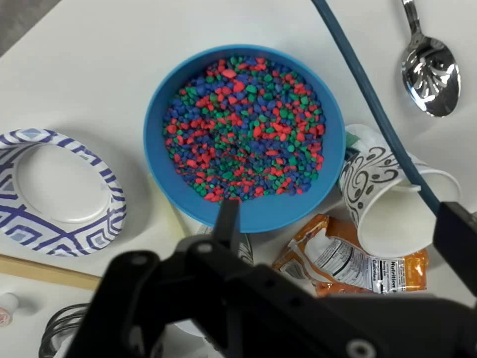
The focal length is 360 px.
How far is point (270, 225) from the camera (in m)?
0.355
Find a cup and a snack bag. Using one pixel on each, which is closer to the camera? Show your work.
Cup: pixel (392, 217), depth ≈ 32.2 cm
Snack bag: pixel (324, 257), depth ≈ 37.9 cm
Compare the depths: 32.2 < 37.9
Closer to the camera: cup
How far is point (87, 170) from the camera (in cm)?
40.0
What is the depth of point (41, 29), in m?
0.335
